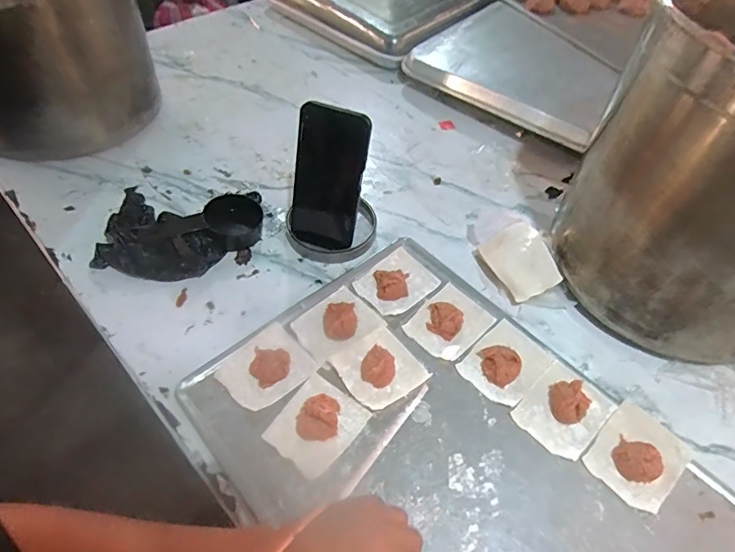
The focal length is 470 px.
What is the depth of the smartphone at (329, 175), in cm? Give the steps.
Opposite edges: (337, 106), (316, 246)
Actual size across the line of sight: about 16.5 cm
Size in the image = sqrt((337 - 316)^2 + (246 - 106)^2) = 142 px
Distance = focal length * actual size / size in the image = 470 * 16.5 / 142 = 54.6 cm
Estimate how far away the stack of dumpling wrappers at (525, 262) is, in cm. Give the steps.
Opposite edges: (502, 229), (539, 295)
Actual size across the line of sight: about 9.2 cm
Size in the image = sqrt((539 - 502)^2 + (295 - 229)^2) = 76 px
Distance = focal length * actual size / size in the image = 470 * 9.2 / 76 = 56.9 cm
